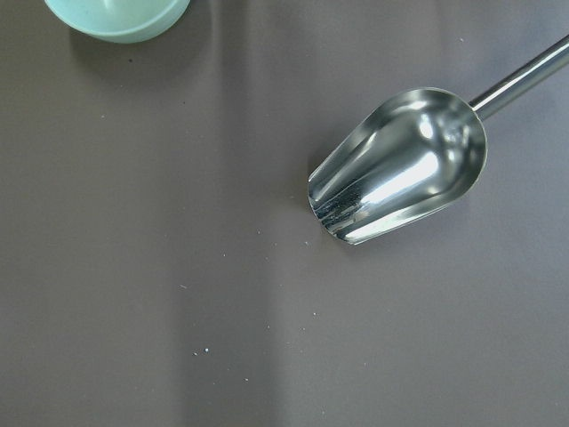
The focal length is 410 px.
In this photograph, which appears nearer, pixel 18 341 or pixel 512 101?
pixel 512 101

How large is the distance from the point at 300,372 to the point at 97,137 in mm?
283

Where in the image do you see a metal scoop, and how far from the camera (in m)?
(400, 165), 0.336 m

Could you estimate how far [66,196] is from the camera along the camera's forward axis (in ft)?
1.255

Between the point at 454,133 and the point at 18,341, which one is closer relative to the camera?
the point at 454,133

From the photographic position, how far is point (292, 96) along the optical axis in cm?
37.0

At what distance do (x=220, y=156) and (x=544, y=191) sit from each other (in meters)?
0.285

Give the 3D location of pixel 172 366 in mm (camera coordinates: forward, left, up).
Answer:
(372, 102, -139)

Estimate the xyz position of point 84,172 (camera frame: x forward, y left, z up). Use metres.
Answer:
(0.382, 0.187, 0.037)

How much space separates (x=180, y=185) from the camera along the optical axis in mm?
375

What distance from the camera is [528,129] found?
1.164ft

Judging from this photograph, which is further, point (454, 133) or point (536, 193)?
point (536, 193)

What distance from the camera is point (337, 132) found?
367 millimetres

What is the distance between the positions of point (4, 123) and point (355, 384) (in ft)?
1.327

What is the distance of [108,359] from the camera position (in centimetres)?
37.6

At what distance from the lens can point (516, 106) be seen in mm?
356

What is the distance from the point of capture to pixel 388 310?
36.0 cm

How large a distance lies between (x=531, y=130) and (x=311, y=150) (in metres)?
0.190
